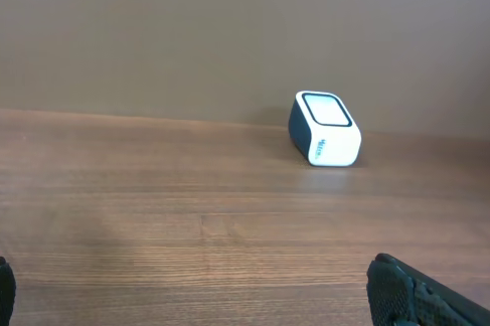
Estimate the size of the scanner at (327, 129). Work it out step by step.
Real size ≈ 11.6 cm
Edges: (289, 126), (360, 132)
Size in pixels = sqrt((360 - 289)^2 + (132 - 126)^2) = 71 px
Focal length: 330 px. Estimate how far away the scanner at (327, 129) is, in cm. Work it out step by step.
Distance from the camera = focal length * real size / size in pixels = 330 * 11.6 / 71 = 53.9 cm
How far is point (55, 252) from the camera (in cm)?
31.6
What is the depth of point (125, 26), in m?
0.537
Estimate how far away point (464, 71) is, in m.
0.647
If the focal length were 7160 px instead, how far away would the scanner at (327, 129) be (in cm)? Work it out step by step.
Distance from the camera = focal length * real size / size in pixels = 7160 * 11.6 / 71 = 1169.8 cm
